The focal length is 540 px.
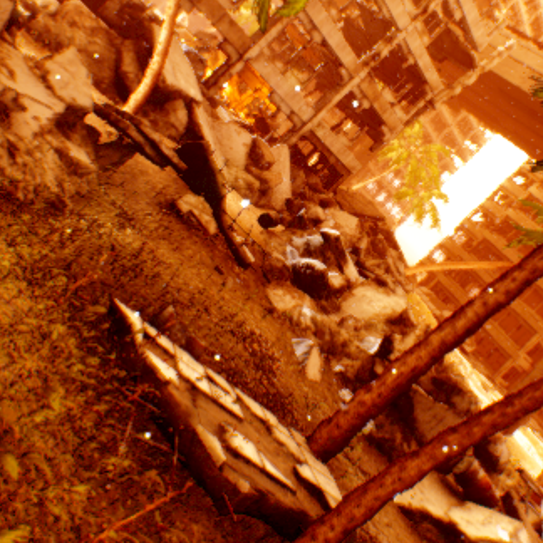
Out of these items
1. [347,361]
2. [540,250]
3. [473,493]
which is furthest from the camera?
[347,361]

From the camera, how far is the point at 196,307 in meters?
10.2

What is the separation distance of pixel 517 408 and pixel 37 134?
828cm

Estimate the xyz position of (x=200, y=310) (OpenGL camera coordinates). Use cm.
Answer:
(-116, -58, -962)

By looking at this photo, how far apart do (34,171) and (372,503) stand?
6942mm

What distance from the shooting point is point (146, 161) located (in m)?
13.3

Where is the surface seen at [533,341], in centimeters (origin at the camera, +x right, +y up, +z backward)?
(2222, -563, -4460)

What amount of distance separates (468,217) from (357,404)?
5244 cm

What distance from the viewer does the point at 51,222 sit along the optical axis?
29.4 feet

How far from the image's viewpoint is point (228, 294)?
1154 centimetres

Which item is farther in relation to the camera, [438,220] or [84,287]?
[438,220]

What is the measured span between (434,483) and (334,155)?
59.4 feet

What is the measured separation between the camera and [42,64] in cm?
1015

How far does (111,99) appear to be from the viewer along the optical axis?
594 inches

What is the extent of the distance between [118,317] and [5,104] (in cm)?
406

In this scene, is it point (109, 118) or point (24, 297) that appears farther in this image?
point (109, 118)

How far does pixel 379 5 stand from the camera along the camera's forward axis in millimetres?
20985

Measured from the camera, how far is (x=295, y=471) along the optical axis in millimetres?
7291

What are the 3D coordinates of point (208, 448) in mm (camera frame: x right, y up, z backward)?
(-583, -1698, -5863)

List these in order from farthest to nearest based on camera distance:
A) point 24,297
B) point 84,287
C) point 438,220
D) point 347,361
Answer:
point 438,220, point 347,361, point 84,287, point 24,297

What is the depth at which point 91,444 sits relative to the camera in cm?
498

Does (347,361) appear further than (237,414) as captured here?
Yes

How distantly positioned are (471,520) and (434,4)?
67.5 ft
